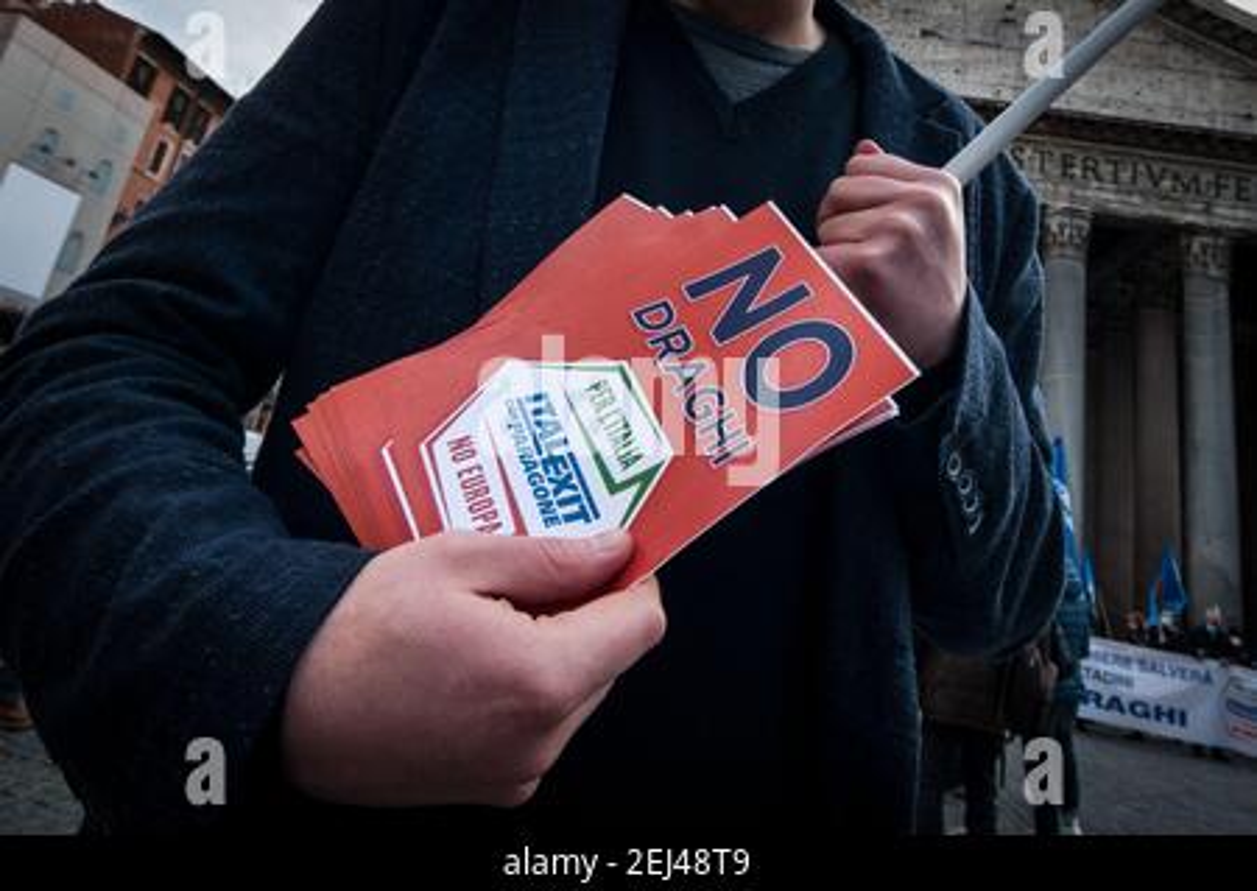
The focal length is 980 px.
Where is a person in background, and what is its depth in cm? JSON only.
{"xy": [1068, 705], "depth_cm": 510.9}
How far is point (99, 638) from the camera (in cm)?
74.1
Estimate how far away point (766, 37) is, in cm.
135.8
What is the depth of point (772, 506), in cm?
116.1
